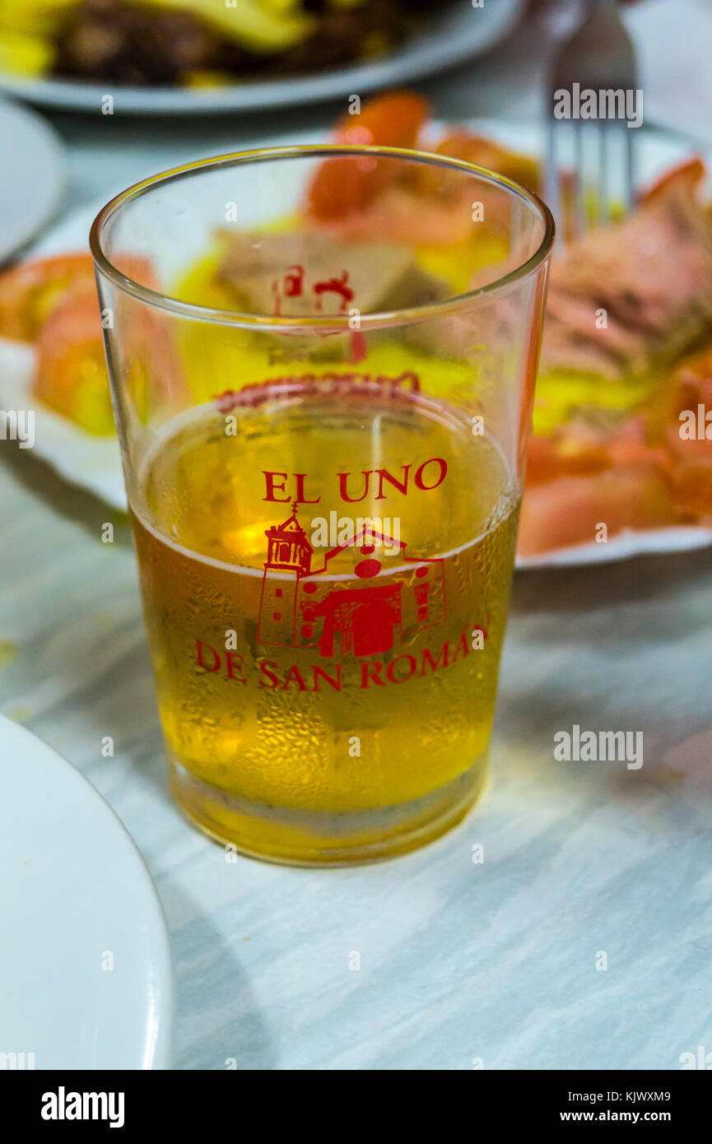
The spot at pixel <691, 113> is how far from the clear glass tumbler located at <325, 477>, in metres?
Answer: Just about 0.364 m.
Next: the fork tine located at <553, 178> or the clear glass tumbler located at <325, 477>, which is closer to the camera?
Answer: The clear glass tumbler, by the look of it.
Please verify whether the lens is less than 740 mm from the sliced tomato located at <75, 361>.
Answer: Yes
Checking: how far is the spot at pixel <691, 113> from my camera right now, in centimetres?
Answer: It's roughly 64.1 cm from the lens.
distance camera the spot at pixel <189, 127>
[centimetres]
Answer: Depth: 67.1 cm.
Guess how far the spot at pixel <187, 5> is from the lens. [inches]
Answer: The depth is 26.5 in.
